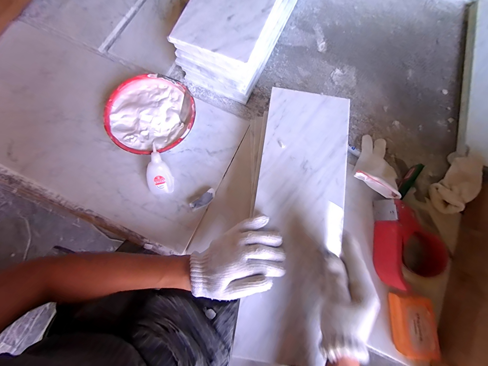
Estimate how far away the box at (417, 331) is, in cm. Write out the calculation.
Edge pixels: (410, 295), (418, 360)
Actual span ≈ 11.1 cm
Span in the image = sqrt((418 - 410)^2 + (360 - 295)^2) = 65 px
Focal length ≈ 210 px
Depth = focal length * actual span / span in the image = 210 * 11.1 / 65 = 35.9 cm
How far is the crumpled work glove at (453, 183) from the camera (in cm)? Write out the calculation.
Edge pixels: (452, 153), (452, 214)
Actual span ≈ 12.0 cm
Span in the image = 214 - 153 = 61 px
Depth = focal length * actual span / span in the image = 210 * 12.0 / 61 = 41.3 cm
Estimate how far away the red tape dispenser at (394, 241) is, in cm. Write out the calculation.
Edge pixels: (399, 199), (399, 290)
Actual span ≈ 16.2 cm
Span in the image = 290 - 199 = 91 px
Depth = focal length * actual span / span in the image = 210 * 16.2 / 91 = 37.4 cm
